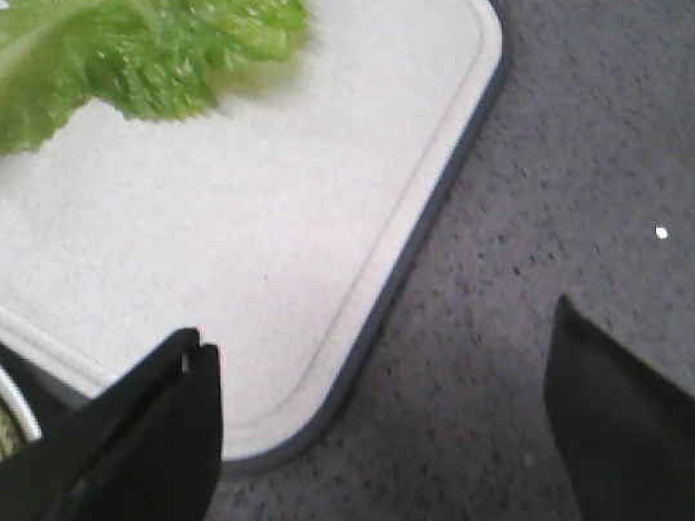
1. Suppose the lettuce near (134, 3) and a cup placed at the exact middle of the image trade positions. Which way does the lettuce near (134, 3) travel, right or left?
Right
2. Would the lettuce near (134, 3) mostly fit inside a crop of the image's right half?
No
